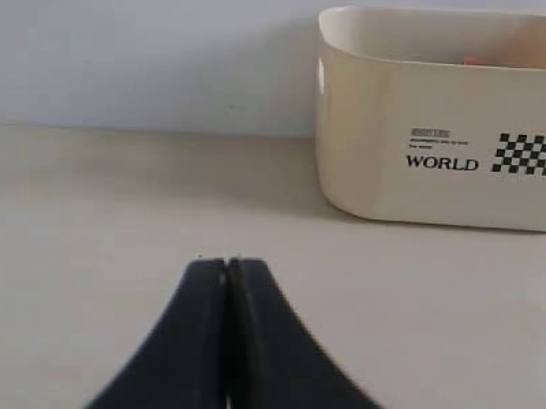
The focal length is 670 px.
Operator: For this photo, is the point at (x=167, y=336) or the point at (x=498, y=190) closer to the camera?
Robot: point at (x=167, y=336)
Operator: Depth of the point at (x=133, y=30) from the viewer? Answer in m. Number only.
Robot: 0.642
Operator: Report the point-to-point distance between the point at (x=442, y=308) and the point at (x=367, y=143). Answer in m. Number only.
Robot: 0.138
Operator: Quick one: how much further out is the point at (x=442, y=308) than the point at (x=167, y=386)? Answer in m. Number only.
Robot: 0.409
Operator: Find the real distance, not the image one, between the point at (x=167, y=386) and the point at (x=133, y=30). Answer in m. Number only.
Robot: 0.608
Operator: Estimate the distance from the camera to the point at (x=52, y=203). Answer in m. Number only.
Robot: 0.554
Operator: I'd like to know the distance between the point at (x=167, y=336) and the point at (x=498, y=190). Answer in m. Number only.
Robot: 0.514
